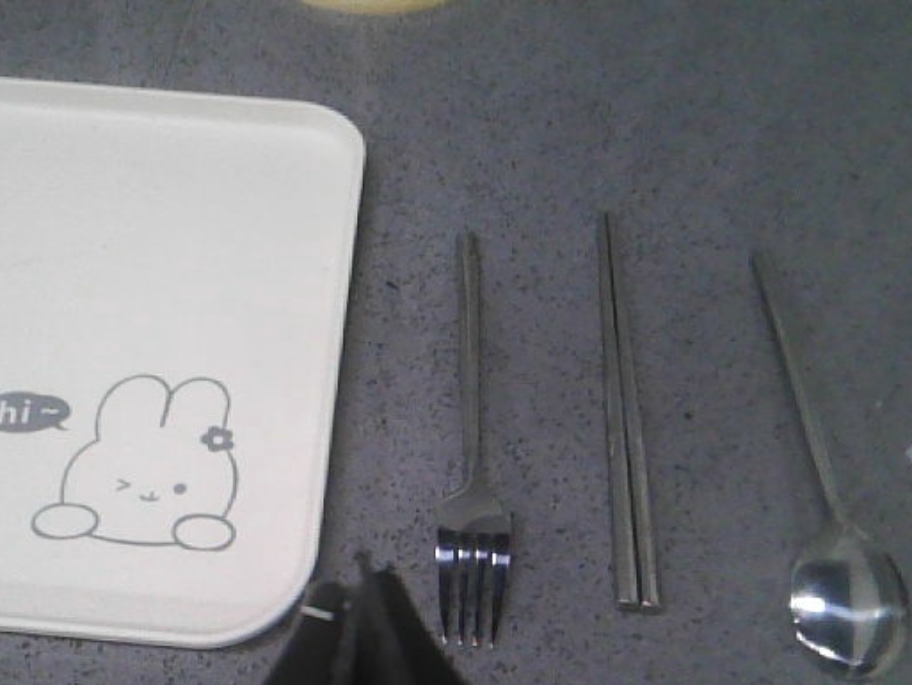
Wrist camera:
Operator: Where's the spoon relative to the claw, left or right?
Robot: Right, I think.
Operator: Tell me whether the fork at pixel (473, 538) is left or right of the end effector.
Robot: The fork? right.
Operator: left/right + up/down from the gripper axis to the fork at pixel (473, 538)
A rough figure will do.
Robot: Move 39 mm to the right and 72 mm down.
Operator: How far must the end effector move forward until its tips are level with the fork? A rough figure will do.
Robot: Around 160 mm to go.
